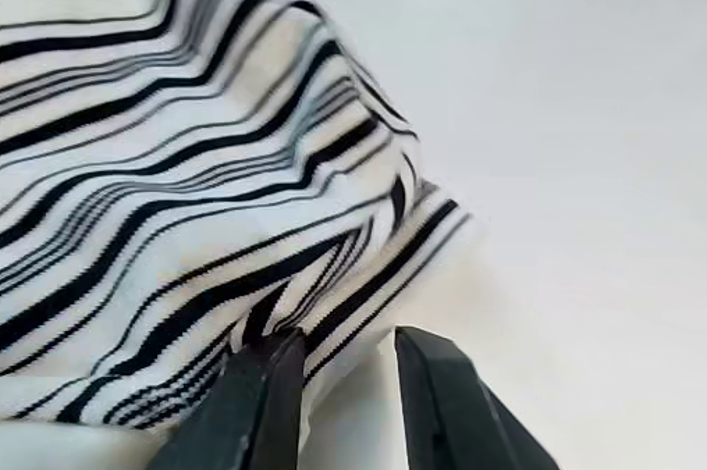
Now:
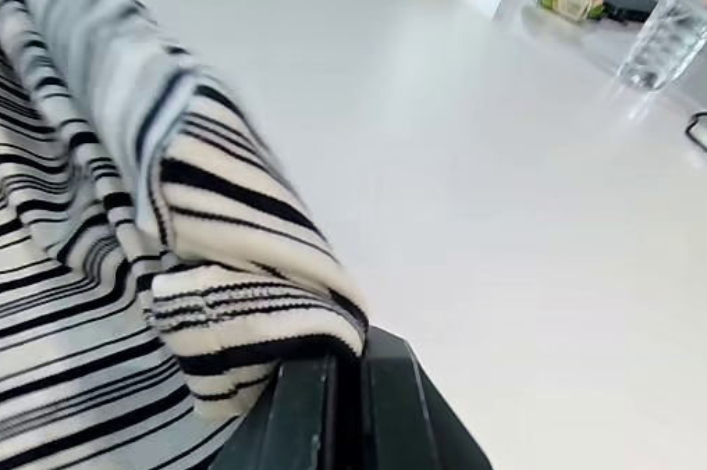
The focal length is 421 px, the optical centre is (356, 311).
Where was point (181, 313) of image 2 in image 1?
moved
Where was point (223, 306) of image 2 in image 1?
moved
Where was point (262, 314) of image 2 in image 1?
moved
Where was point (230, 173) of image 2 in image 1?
moved
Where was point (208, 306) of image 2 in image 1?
moved
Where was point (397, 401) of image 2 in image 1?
on the gripper
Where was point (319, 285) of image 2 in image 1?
moved
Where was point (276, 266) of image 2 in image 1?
moved
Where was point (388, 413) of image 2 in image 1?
on the gripper
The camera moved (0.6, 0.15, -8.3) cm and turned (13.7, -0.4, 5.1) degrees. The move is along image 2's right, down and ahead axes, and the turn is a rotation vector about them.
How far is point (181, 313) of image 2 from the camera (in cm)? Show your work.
In image 1: it moved, so can't triangulate
Depth ≈ 7.2 cm
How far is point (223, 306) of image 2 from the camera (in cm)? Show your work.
In image 1: it moved, so can't triangulate
Depth ≈ 7.1 cm
